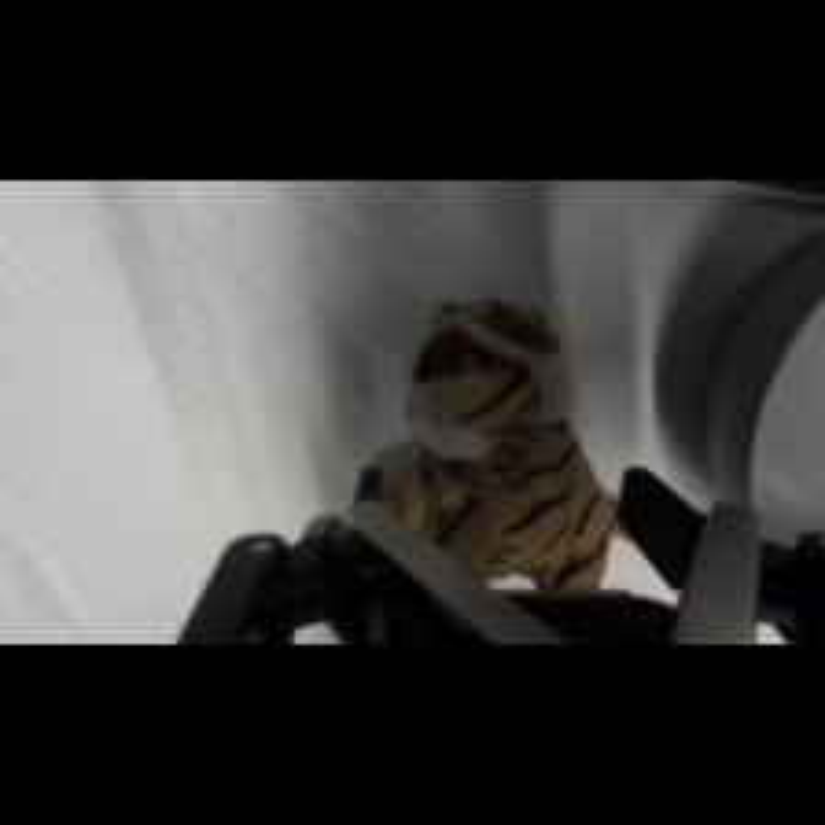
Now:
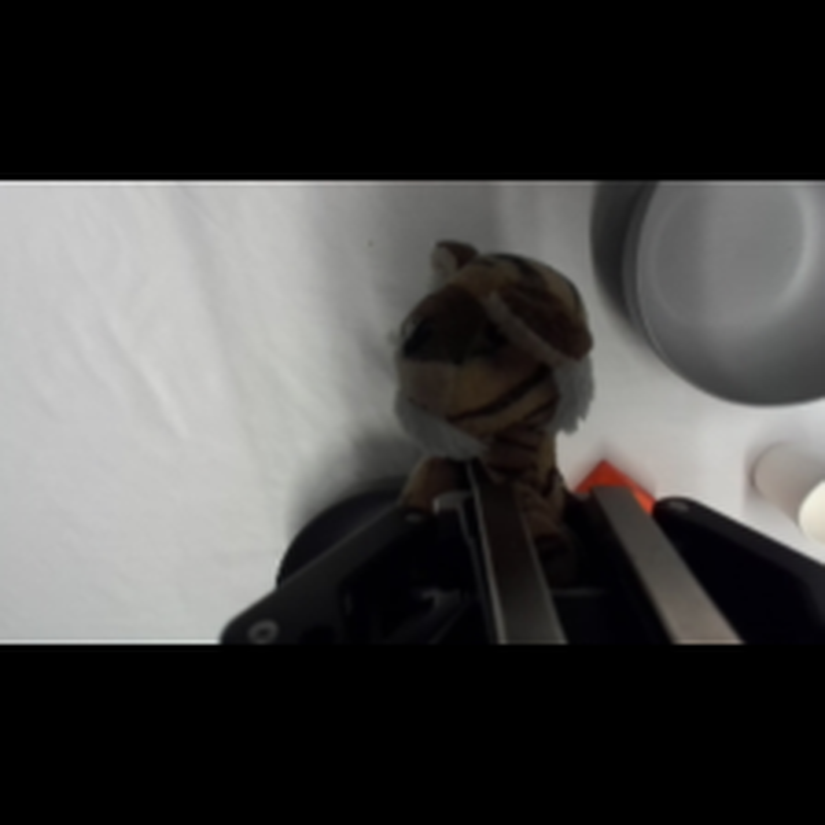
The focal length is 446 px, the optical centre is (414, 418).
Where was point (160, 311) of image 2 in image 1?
[47, 475]
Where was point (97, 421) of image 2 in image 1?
out of view
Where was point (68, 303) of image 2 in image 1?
out of view
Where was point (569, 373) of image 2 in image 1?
moved
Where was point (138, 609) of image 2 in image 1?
out of view
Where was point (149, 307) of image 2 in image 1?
[31, 471]
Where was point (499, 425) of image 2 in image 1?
moved
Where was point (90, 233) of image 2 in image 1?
out of view
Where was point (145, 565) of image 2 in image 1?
out of view
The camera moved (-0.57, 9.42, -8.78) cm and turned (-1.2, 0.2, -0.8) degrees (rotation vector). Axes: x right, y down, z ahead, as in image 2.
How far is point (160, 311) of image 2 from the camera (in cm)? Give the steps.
In image 1: (47, 475)
Lens distortion: small
With the camera's turn undone = (47, 475) rotated by (1.2, -0.2, 0.8) degrees = (45, 461)
Shift in y = 461 - 311 = 150 px
Pixels from centre = 461 - 418 = 43 px
Depth = (focal length · move down - pixels from centre · move ahead) / shift = (446 · 9.42 - 43 · (-8.78)) / 150 = (4201.32 - (-377.54)) / 150 = 4578.86 / 150 = 30.5 cm
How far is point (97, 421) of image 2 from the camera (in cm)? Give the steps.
In image 1: out of view, so can't triangulate
Depth by eye ≈ 32.7 cm
